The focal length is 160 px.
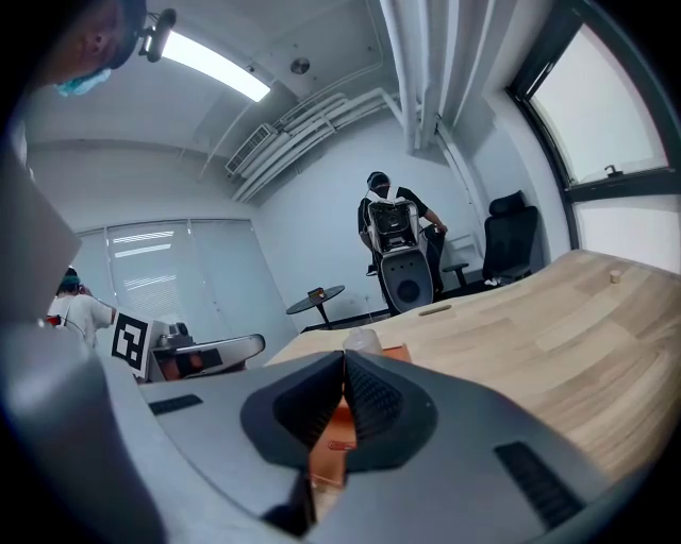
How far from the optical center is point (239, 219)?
2323 millimetres

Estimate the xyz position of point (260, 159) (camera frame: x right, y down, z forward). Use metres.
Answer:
(-1.162, -1.576, 1.850)

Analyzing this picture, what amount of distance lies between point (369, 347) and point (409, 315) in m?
0.39

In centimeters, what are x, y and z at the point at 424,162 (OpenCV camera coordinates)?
(102.7, -138.5, 167.1)

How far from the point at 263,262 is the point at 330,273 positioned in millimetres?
1184

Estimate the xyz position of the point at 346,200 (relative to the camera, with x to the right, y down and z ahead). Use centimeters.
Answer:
(5.1, -99.2, 212.5)

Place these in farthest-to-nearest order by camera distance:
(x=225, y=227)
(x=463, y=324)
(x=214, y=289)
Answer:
(x=225, y=227) → (x=214, y=289) → (x=463, y=324)

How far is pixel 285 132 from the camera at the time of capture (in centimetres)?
165.5

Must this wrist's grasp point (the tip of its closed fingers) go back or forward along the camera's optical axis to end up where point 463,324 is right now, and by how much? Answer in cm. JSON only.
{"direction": "forward", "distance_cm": 27.1}

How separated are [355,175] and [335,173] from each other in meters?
0.31

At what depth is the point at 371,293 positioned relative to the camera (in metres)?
2.26

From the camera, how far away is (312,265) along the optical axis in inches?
96.88

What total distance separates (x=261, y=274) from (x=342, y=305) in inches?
55.17

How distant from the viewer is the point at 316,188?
2.25 meters

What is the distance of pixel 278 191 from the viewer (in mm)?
2493

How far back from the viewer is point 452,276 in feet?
5.90

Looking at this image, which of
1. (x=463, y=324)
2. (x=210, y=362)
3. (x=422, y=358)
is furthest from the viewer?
(x=463, y=324)

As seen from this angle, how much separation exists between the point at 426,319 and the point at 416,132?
1945 millimetres

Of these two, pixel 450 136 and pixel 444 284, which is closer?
pixel 450 136

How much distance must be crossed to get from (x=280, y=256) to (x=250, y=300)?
87.1 cm

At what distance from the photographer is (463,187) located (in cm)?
131.3

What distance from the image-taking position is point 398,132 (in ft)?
5.52

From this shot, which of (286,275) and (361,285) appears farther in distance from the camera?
(286,275)

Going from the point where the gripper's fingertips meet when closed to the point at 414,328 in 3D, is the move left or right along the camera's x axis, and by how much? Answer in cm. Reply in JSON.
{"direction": "right", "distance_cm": 23.9}

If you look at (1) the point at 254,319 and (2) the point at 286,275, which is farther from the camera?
(2) the point at 286,275

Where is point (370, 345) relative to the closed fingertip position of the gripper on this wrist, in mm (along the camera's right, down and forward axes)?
(56, 77, 156)

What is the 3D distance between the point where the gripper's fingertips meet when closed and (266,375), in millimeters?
47
